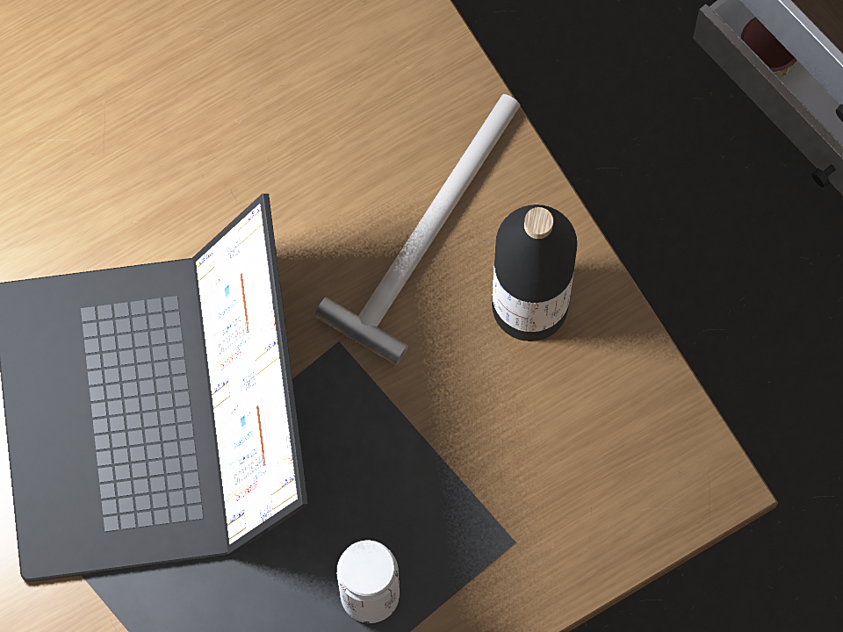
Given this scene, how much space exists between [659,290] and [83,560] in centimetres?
112.2

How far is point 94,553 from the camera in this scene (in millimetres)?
3479

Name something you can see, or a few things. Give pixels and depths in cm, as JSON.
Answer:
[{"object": "bottle", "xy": [533, 272], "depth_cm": 332.6}, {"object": "laptop", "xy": [151, 408], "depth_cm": 352.5}]

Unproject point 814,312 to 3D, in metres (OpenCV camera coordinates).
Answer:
(0.541, -0.004, 4.282)

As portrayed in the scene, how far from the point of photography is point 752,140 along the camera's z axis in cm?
435.3

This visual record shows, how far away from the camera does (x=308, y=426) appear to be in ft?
11.586

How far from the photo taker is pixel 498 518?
11.488 ft

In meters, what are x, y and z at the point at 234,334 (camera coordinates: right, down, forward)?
(-0.208, 0.021, 3.460)

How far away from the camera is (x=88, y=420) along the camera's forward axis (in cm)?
352.2

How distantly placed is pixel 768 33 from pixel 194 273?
3.387 feet

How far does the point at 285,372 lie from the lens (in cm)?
333.5

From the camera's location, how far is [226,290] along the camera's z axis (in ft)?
11.421

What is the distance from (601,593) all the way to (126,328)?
0.619m

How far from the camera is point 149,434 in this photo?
138.43 inches

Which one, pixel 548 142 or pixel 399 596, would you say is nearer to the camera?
pixel 399 596

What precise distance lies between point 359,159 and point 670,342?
420 mm

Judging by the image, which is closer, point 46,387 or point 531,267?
point 531,267
